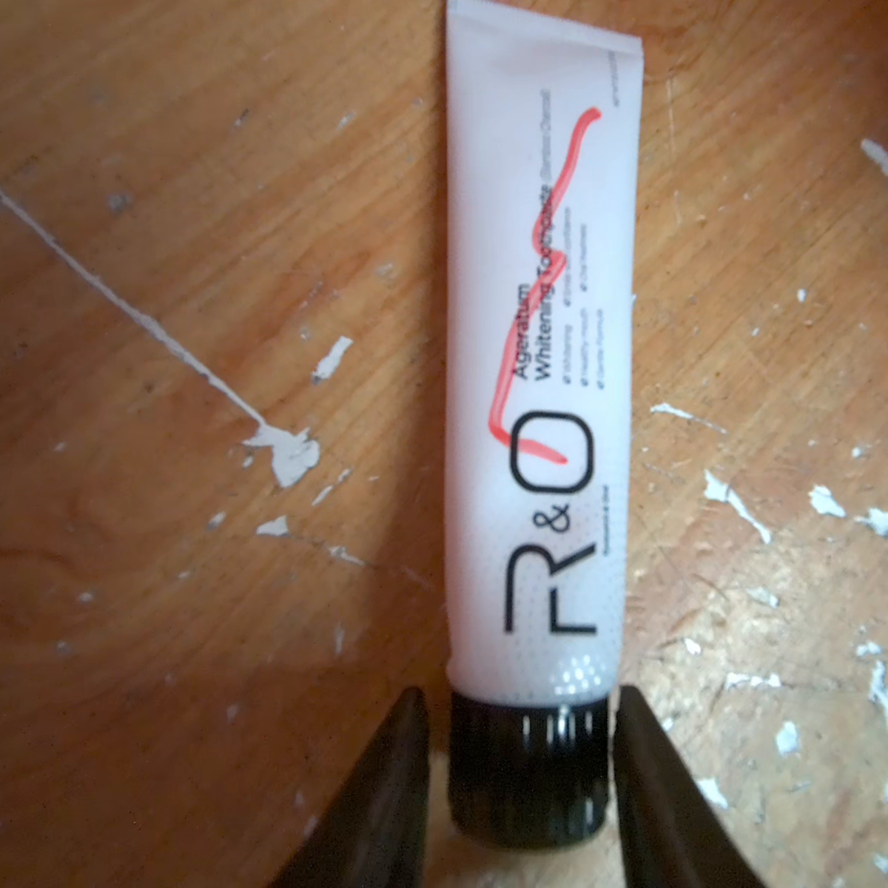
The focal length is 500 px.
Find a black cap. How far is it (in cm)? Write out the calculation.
Location: (525, 767)
Edges: (449, 771), (609, 774)
Apparent span = √((609 − 449)² + (774 − 771)²) = 160 px
Physical span ≈ 2.7 cm
Depth = focal length × physical span / apparent span = 500 × 2.7 / 160 = 8.4 cm
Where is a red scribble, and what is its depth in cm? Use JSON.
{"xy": [537, 253], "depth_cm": 9.5}
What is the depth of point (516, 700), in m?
0.08
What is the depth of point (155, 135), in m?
0.10
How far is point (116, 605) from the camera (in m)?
0.09
